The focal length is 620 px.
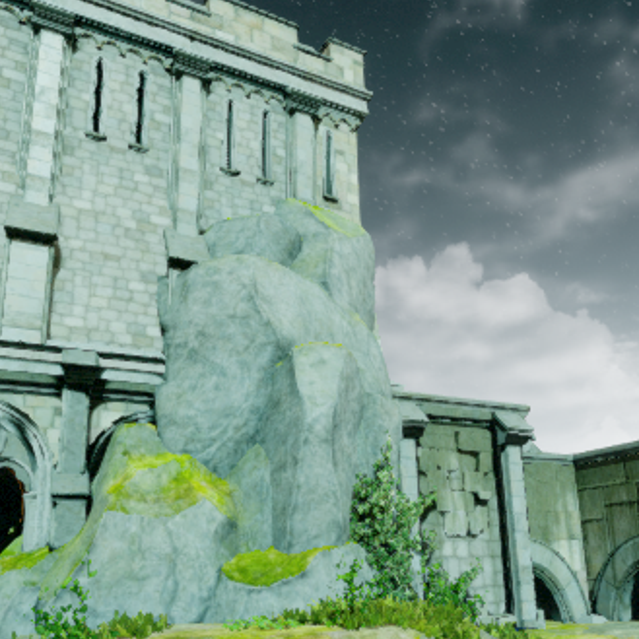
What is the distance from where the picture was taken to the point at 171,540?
35.4ft

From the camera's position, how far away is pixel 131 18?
17181 millimetres

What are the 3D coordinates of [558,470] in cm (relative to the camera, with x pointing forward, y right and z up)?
(1786, 724, -462)

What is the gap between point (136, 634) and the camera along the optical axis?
8.86m

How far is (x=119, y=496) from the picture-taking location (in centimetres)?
1118

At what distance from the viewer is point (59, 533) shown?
1152cm

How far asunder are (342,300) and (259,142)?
5.33 meters

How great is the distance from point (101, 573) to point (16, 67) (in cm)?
1163

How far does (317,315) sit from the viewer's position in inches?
567

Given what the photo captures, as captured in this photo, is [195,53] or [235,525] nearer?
[235,525]

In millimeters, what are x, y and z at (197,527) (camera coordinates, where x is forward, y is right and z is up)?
(10968, -2196, -3798)

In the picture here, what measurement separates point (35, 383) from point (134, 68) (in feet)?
28.3

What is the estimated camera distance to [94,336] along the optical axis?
13.6 metres

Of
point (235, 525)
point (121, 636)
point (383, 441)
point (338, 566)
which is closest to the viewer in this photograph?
point (121, 636)

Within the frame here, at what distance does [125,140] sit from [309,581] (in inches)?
446

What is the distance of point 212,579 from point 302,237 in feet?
28.8

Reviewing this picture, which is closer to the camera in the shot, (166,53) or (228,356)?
(228,356)

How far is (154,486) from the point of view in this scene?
11575mm

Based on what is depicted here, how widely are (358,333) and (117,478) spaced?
6304mm

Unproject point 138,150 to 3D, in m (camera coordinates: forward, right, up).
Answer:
(16.12, -4.29, 3.91)

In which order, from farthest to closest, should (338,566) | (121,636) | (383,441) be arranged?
(383,441)
(338,566)
(121,636)

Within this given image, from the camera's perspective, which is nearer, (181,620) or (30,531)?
(181,620)

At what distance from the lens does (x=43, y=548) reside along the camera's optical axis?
11.8 meters
